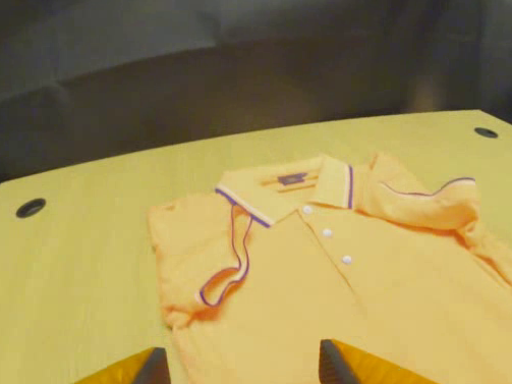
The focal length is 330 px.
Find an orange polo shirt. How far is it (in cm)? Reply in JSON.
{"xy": [321, 252], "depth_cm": 29.1}
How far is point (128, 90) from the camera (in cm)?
55.3
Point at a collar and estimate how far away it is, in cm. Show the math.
Pixel: (271, 188)
Endpoints: (231, 201), (354, 180)
Size in the image = sqrt((354 - 231)^2 + (201 - 180)^2) = 125 px
True size ≈ 15.1 cm
Depth = focal length * true size / size in the image = 330 * 15.1 / 125 = 39.9 cm
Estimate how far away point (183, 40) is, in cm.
51.3
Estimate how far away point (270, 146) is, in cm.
53.9
